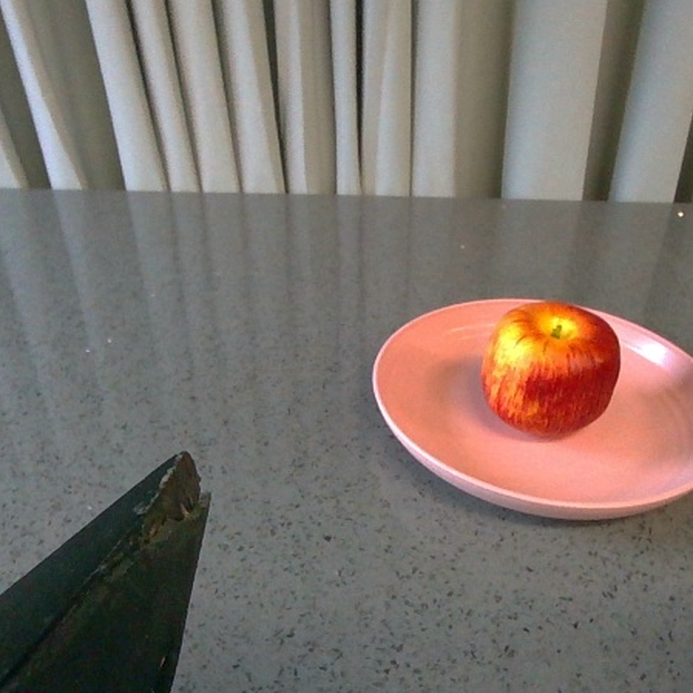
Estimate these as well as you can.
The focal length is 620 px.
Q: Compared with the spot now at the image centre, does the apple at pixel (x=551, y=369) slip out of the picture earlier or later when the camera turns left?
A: earlier
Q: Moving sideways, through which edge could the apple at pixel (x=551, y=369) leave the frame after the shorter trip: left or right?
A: right
